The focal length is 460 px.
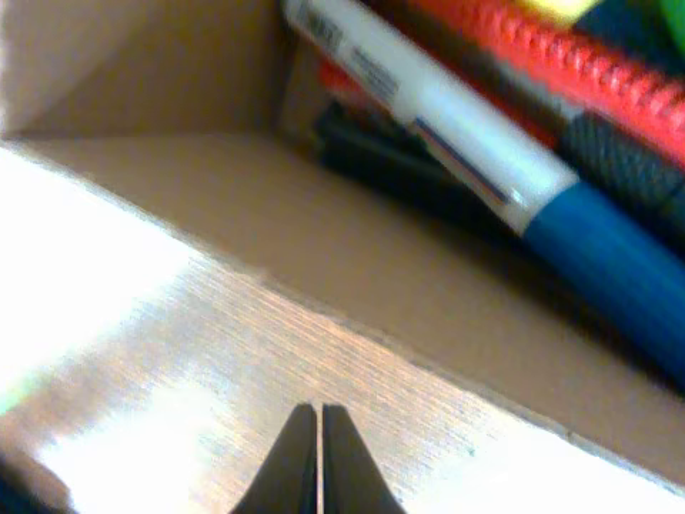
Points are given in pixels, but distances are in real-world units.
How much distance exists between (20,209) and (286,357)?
16.4 cm

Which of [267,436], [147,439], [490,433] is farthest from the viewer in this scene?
[147,439]

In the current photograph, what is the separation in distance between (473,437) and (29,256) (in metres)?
0.237

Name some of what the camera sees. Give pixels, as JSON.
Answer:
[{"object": "blue cap", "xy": [647, 293]}]

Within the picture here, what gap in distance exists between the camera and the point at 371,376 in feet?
0.601

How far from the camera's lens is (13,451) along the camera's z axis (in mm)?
300

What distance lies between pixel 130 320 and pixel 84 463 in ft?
0.383

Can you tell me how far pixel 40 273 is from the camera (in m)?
0.241

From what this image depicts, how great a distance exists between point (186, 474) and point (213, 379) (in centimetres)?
6.7

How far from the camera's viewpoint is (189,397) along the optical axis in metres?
0.224

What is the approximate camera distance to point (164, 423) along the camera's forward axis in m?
0.236

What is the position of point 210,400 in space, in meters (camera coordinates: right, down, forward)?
(-0.063, 0.069, 0.219)

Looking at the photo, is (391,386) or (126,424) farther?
(126,424)

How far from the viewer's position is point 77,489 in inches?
11.16

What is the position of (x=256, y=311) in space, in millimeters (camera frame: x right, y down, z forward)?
(-37, 23, 196)

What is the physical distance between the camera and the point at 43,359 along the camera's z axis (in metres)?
0.260

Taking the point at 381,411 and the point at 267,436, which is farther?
the point at 267,436

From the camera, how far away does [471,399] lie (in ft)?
0.559
